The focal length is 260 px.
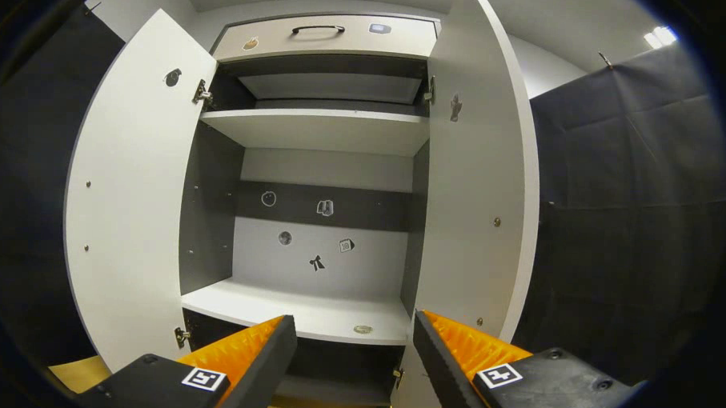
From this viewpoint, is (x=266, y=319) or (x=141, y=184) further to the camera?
(x=266, y=319)

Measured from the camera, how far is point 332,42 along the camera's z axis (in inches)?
16.95

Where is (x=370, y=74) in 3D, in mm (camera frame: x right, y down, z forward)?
(21, -342, 526)

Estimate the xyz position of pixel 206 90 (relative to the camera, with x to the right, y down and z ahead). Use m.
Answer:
(-0.326, -0.274, 0.418)

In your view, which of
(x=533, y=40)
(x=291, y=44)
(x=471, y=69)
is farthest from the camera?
(x=533, y=40)

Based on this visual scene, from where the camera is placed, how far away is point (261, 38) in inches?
16.86

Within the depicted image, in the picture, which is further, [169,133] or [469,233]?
[169,133]

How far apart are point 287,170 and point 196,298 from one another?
472 mm

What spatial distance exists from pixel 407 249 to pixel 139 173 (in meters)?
0.650

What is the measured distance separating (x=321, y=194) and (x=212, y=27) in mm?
2496

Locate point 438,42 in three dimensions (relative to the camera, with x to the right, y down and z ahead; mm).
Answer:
(137, -321, 353)

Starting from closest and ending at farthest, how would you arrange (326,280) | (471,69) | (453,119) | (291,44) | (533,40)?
(471,69) → (453,119) → (291,44) → (326,280) → (533,40)

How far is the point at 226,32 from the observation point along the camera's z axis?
1.398 ft

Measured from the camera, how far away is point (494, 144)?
0.203m

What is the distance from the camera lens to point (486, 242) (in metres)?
0.206

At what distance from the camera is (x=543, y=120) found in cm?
98.8

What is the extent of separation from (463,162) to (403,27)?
428 mm

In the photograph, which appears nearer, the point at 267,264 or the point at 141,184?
the point at 141,184

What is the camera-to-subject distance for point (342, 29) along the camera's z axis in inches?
16.78

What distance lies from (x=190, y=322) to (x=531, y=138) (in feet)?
2.214

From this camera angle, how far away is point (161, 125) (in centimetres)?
31.4

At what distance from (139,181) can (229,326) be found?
1.412 feet

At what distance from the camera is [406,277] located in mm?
638
